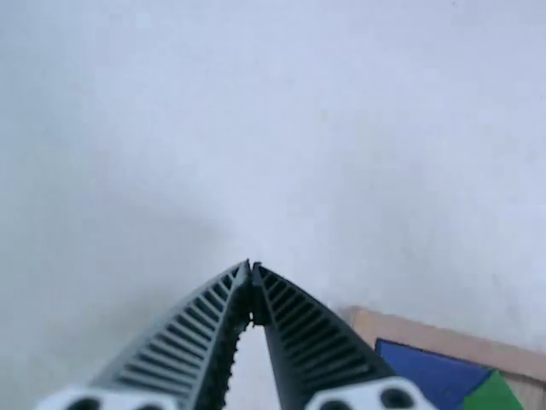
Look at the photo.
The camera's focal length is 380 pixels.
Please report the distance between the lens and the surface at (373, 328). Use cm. 15.3 cm
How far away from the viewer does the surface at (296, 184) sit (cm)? 17.0 cm
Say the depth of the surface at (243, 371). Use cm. 14.5 cm
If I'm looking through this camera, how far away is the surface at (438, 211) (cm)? 17.4 cm
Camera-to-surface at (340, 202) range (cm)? 16.9 cm
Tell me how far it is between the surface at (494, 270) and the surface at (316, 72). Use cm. 12.1 cm
